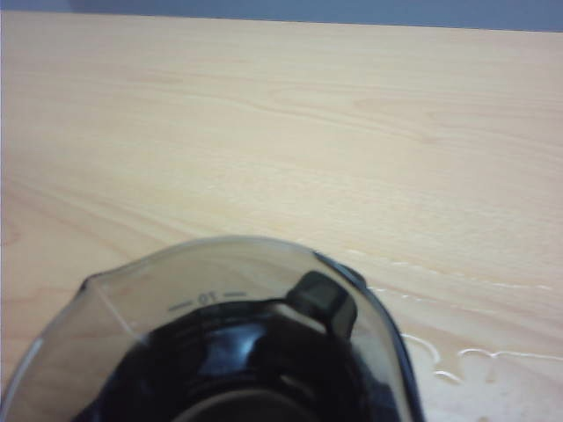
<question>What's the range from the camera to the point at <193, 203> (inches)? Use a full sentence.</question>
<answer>The distance from the camera to the point at <193, 203> is 8 in.</answer>
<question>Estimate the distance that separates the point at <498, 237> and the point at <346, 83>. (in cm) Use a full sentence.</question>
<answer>Measured in 3D, the distance from the point at <498, 237> to the point at <346, 83> is 18 cm.</answer>
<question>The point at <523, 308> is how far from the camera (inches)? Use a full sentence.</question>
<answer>The point at <523, 308> sits 5 in from the camera.</answer>
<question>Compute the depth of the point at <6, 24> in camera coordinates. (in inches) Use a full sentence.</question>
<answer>The point at <6, 24> appears at a camera distance of 22 in.</answer>
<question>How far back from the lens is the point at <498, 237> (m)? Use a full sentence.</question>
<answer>Relative to the camera, the point at <498, 237> sits at a depth of 0.17 m.</answer>
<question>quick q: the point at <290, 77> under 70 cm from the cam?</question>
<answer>Yes</answer>
